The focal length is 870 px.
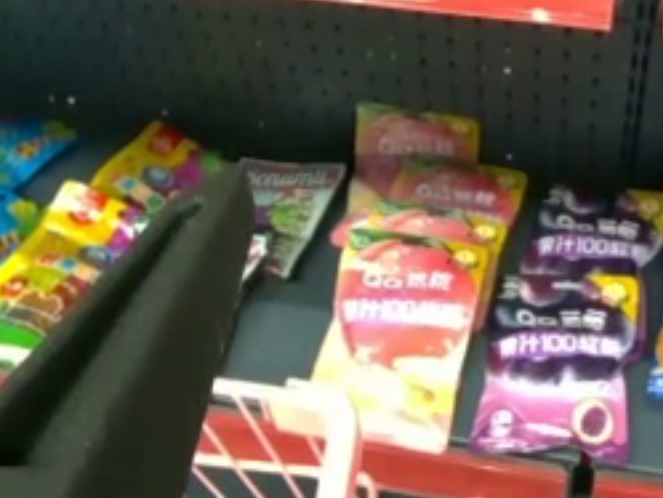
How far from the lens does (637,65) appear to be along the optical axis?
25.34 inches

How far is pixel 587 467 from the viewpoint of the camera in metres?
0.57

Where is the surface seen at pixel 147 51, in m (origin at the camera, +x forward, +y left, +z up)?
(0.798, 0.151, 0.170)

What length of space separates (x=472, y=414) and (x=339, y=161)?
308 mm

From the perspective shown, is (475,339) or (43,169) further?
(43,169)

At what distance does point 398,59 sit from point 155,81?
232 mm

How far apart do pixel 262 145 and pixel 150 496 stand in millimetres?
750

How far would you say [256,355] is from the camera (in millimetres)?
684

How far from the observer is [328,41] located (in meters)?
0.73

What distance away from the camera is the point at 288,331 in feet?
2.27

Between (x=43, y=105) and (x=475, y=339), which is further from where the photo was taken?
(x=43, y=105)

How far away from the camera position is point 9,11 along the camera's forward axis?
81.2 centimetres

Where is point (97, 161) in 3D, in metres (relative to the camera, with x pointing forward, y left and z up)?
(0.850, 0.204, 0.079)

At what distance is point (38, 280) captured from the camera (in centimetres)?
74.9

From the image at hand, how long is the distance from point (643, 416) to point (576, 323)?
87 millimetres

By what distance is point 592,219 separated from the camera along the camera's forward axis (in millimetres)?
685

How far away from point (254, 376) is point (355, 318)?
0.09 m

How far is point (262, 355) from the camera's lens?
68.3cm

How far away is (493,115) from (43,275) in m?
0.38

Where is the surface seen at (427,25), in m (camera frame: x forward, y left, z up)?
(0.680, -0.077, 0.176)
